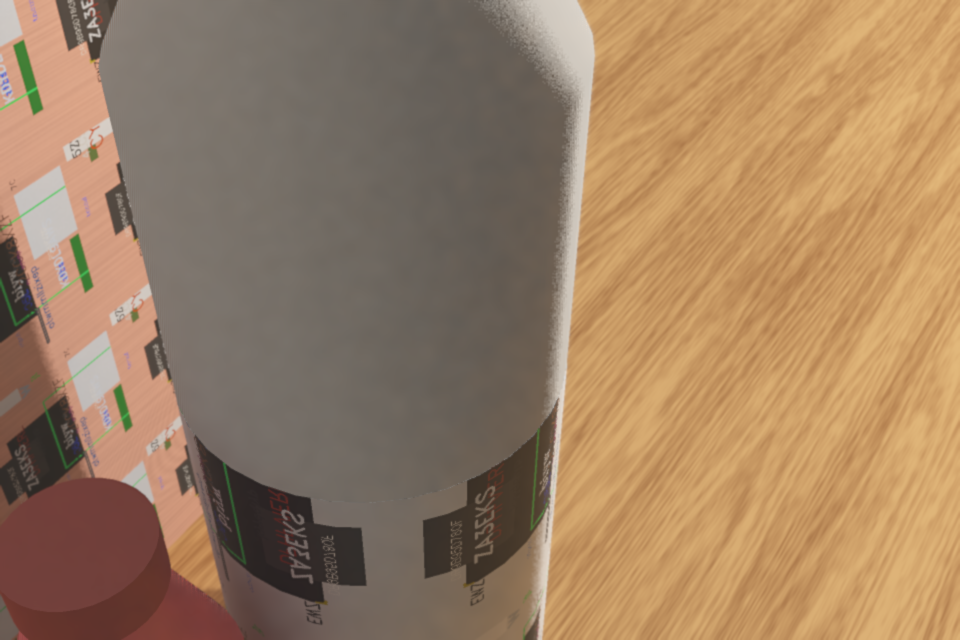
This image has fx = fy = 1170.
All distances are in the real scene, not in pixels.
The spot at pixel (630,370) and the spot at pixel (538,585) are nineteen centimetres apart.
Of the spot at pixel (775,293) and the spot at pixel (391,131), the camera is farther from the spot at pixel (775,293).
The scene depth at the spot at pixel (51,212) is thirty centimetres.
